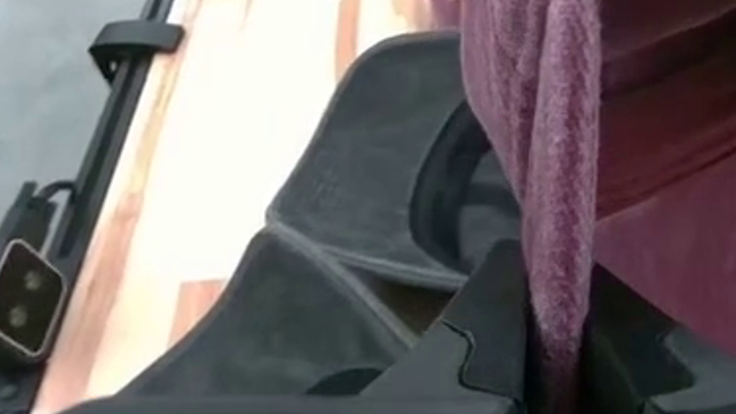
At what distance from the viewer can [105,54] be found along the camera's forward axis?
1.569 ft

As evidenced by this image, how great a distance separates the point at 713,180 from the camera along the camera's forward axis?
14.1 centimetres

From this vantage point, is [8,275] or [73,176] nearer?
[8,275]

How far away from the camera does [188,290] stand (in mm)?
350

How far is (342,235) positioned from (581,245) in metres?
0.255

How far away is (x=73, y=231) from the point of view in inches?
15.07

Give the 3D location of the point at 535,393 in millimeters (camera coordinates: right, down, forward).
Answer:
(21, 23, 78)

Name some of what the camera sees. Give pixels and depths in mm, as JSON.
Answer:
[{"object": "maroon hat", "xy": [729, 54], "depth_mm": 132}]

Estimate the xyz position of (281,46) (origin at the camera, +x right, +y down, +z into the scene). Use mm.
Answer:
(-59, -113, 457)

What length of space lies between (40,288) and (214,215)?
88 millimetres

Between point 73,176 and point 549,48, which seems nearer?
point 549,48

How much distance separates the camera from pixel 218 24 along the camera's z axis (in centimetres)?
47.9

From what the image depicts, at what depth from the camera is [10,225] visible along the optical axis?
336mm

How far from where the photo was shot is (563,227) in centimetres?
7.4

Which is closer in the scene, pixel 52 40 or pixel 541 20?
pixel 541 20

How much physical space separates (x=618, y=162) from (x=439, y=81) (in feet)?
0.791

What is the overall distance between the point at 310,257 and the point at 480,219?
0.096 m

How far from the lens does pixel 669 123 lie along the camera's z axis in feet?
0.451
